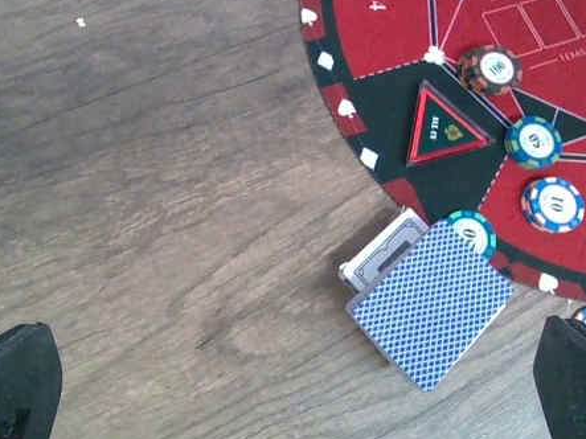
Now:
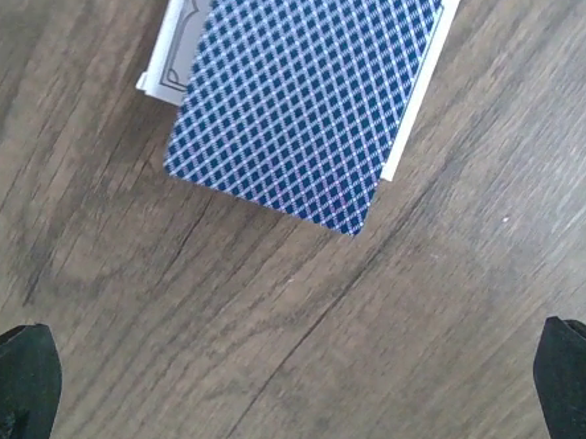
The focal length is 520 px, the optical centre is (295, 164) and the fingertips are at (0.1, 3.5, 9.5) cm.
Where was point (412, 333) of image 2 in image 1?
out of view
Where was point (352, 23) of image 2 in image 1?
[462, 293]
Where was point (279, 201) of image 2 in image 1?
[397, 356]
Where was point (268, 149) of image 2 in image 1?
[403, 328]
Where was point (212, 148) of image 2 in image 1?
[378, 315]
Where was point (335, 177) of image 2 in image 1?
[428, 358]
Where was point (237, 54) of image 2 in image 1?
[409, 280]
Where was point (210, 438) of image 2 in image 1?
out of view
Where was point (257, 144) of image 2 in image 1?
[399, 324]
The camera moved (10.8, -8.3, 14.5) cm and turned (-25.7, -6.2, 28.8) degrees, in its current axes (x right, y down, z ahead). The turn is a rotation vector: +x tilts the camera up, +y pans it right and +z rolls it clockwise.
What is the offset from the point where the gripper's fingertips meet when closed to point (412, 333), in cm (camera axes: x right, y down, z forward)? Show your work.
Same point in image 1: out of view, so can't triangulate
Depth by eye ≈ 19.8 cm
Right of the camera = (x - centre x) × depth / focal length = (412 - 295) × 19.8 / 520 = 4.5 cm
Down from the camera = (y - centre y) × depth / focal length = (333 - 164) × 19.8 / 520 = 6.4 cm
From the fingertips = (right, down, depth) - fingertips = (4.5, 6.4, 19.8) - (0.1, 3.5, 9.5) = (4.4, 2.9, 10.3) cm
Between the fingers? no
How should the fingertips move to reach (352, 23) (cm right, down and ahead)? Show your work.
Same point in image 1: (462, 293)
Lens distortion: small
With the camera's turn undone = (462, 293) rotated by (25.7, 6.2, -28.8) degrees = (515, -54)
Parallax in x = 515 - 352 = 163 px
Pixels from centre = 515 - 295 = 220 px
Depth = (focal length × move right - pixels from centre × move ahead) / parallax = (520 × 10.8 - 220 × 14.5) / 163 = (5616 - 3190) / 163 = 2426 / 163 = 14.9 cm
Right of the camera = (x - centre x) × depth / focal length = (352 - 295) × 14.9 / 520 = 1.6 cm
Down from the camera = (y - centre y) × depth / focal length = (23 - 164) × 14.9 / 520 = -4.0 cm
From the fingertips = (right, down, depth) - fingertips = (1.6, -4.0, 14.9) - (0.1, 3.5, 9.5) = (1.5, -7.5, 5.4) cm
Between the fingers? no
